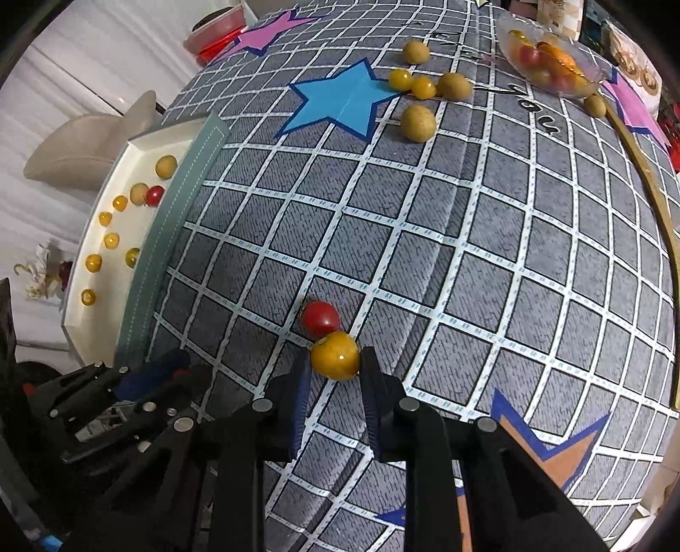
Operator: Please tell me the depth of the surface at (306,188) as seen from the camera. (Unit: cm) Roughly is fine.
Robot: The camera sees the surface at (306,188) at a depth of 17 cm.
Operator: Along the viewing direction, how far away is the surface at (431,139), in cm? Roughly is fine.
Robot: The surface at (431,139) lies at roughly 16 cm from the camera.
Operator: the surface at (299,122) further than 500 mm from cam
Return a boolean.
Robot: False
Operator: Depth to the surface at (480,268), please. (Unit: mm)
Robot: In this image, the depth of the surface at (480,268) is roughly 132 mm.
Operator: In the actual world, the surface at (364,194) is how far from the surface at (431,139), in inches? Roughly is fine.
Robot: The straight-line distance between the surface at (364,194) and the surface at (431,139) is 3 in.
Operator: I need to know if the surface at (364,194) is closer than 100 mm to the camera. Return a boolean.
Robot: False
